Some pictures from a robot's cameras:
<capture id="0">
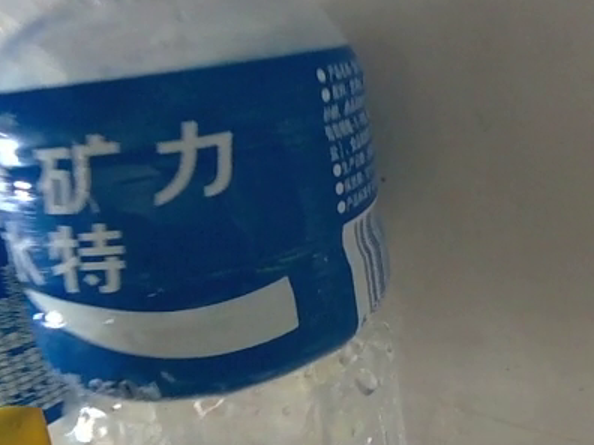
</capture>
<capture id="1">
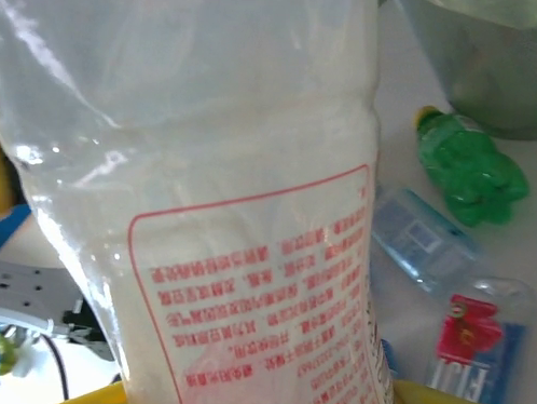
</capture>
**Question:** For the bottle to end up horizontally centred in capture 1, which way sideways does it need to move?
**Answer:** Left.

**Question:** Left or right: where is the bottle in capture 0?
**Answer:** Left.

